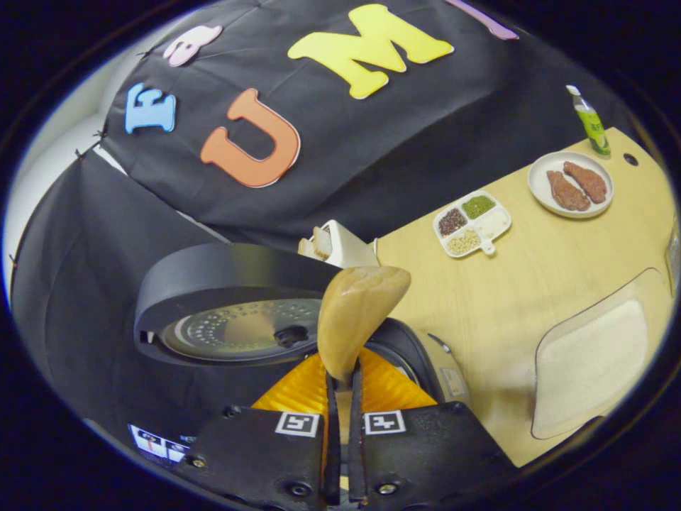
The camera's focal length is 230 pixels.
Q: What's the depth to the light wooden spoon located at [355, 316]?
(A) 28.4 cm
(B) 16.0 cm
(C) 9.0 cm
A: C
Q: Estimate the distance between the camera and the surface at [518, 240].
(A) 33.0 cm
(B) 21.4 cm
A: A
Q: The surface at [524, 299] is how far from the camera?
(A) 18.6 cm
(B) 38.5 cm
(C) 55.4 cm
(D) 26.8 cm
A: D
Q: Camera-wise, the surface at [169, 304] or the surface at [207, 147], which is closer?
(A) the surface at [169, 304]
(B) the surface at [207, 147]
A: A
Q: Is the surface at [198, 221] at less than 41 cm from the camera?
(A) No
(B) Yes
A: A
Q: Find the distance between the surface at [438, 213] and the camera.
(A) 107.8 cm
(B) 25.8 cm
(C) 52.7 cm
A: C
